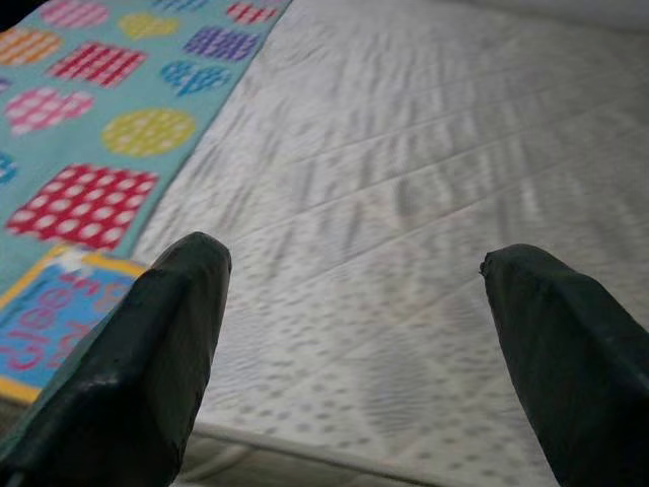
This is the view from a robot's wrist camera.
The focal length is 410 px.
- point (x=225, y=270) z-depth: 9.9 cm
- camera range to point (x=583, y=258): 56.2 cm
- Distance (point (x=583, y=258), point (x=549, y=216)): 8.1 cm
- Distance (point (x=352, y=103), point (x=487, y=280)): 70.8 cm
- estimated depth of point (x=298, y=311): 45.0 cm
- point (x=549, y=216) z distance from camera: 61.2 cm
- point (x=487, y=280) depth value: 10.5 cm
